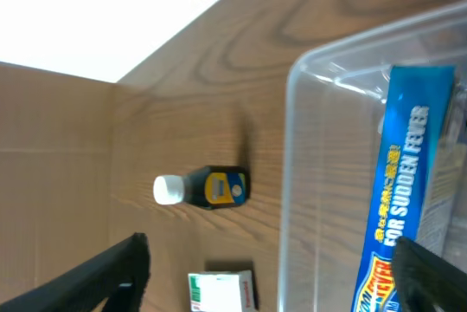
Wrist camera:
**What distance separates the bottle @ (214,187) from the camera?**
32.0 centimetres.

**I need to center on the bottle @ (214,187). Shift left or right?**
The answer is left.

**The container @ (335,185): still ahead of the fingertips after they advance 10 centimetres in the direction they face? Reply YES or NO.**
YES

**Check whether the end effector's approach axis comes within 4 centimetres of the container @ (335,185). Reply YES or NO.**
NO

